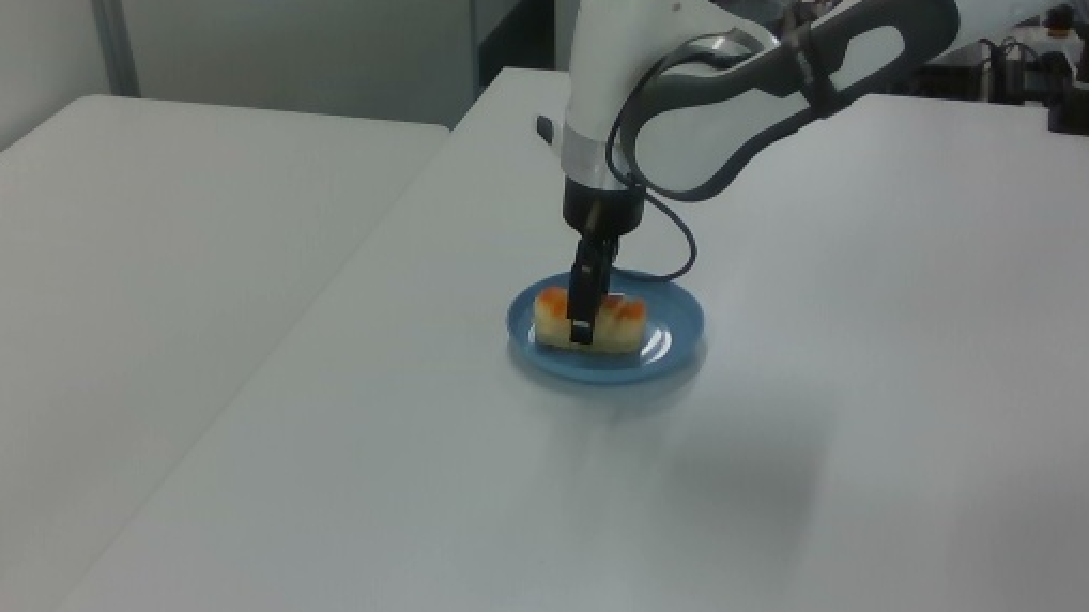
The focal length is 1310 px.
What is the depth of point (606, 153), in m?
1.123
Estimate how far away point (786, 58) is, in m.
0.936
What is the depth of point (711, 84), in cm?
96.9
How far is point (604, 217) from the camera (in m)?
1.174
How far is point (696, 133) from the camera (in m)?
0.981
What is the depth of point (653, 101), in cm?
99.4
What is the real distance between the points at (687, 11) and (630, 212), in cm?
19.5
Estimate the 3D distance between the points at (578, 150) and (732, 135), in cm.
18.8
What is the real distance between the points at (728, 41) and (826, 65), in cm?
12.8
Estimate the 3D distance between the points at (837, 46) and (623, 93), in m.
0.207
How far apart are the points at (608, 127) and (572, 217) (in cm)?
10.8
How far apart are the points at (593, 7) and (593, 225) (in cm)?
20.3
